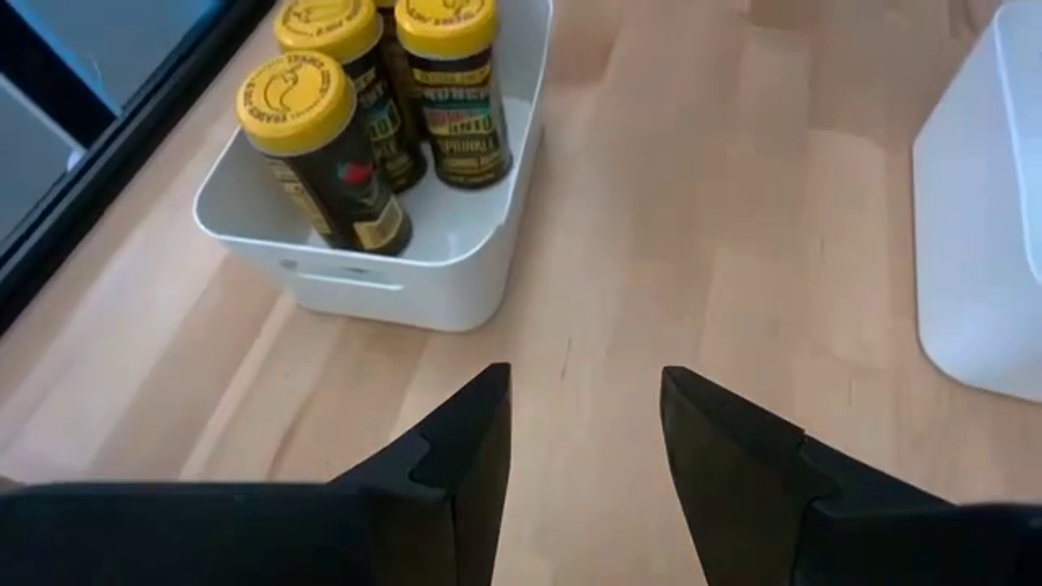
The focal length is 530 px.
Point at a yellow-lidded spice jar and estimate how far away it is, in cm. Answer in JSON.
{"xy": [295, 100], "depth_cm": 21.5}
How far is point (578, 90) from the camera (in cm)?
37.1
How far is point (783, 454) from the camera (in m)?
0.067
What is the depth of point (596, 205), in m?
0.322
